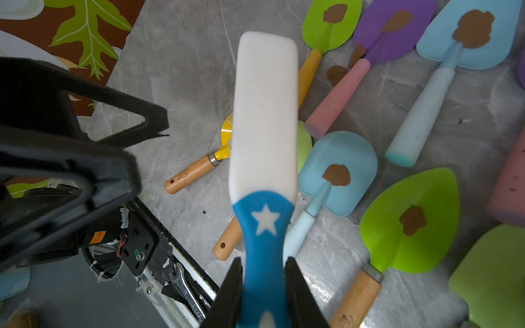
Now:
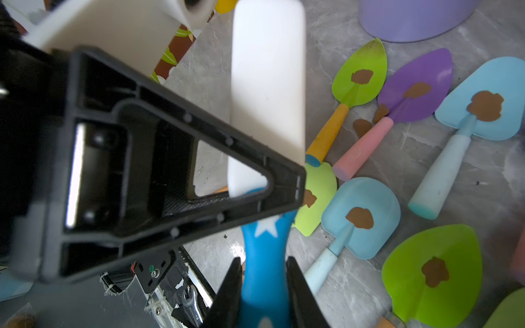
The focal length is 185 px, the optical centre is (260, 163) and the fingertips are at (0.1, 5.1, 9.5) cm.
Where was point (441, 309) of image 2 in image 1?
[418, 255]
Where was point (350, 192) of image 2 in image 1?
[325, 149]
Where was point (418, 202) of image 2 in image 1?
[396, 150]
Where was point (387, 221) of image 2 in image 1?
[364, 175]
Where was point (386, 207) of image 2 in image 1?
[362, 160]
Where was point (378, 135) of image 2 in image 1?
[353, 82]
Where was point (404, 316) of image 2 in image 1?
[381, 267]
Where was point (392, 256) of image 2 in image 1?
[370, 210]
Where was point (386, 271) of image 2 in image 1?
[364, 225]
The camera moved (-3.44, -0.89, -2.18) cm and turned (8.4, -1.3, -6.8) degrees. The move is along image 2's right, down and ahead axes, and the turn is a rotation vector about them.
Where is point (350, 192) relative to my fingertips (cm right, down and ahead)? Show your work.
Same point in image 1: (325, 149)
Lens distortion: small
Without the rotation = (325, 149) rotated by (-8.4, 1.3, 6.8) degrees = (330, 184)
Disparity in x = 330 - 350 = -20 px
Pixels from centre = 330 - 260 = 70 px
Depth = (focal length · move right - pixels from centre · move ahead) / disparity = (185 · (-3.44) - 70 · (-2.18)) / (-20) = (-636.4 - (-152.6)) / (-20) = -483.8 / (-20) = 24.2 cm
Right of the camera ≈ 11.7 cm
Down from the camera ≈ 3.5 cm
From the fingertips = (right, down, depth) - fingertips = (11.7, 3.5, 24.2) - (0.1, 5.1, 9.5) = (11.6, -1.6, 14.7) cm
Between the fingers? no
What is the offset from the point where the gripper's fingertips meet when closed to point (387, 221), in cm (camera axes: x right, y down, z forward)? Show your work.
Same point in image 1: (364, 175)
Lens distortion: small
Without the rotation = (364, 175) rotated by (-8.4, 1.3, 6.8) degrees = (368, 216)
Disparity in x = 368 - 387 = -19 px
Pixels from centre = 368 - 260 = 108 px
Depth = (focal length · move right - pixels from centre · move ahead) / disparity = (185 · (-3.44) - 108 · (-2.18)) / (-19) = (-636.4 - (-235.44)) / (-19) = -400.96 / (-19) = 21.1 cm
Right of the camera ≈ 14.5 cm
Down from the camera ≈ 6.2 cm
From the fingertips = (right, down, depth) - fingertips = (14.5, 6.2, 21.1) - (0.1, 5.1, 9.5) = (14.4, 1.1, 11.6) cm
Between the fingers? no
